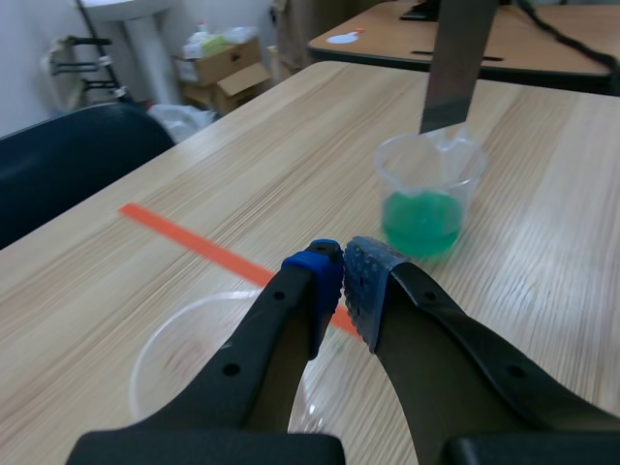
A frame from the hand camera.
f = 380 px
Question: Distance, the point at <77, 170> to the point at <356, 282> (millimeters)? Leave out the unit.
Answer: 527

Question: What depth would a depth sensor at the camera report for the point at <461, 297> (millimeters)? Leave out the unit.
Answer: 320

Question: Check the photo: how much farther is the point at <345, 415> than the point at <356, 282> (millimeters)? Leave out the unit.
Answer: 138

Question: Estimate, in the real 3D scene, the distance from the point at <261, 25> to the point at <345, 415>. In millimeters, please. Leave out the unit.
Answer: 2750

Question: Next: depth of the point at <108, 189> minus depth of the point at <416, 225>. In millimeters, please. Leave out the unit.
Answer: 175

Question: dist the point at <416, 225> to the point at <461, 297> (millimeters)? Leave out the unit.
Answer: 72

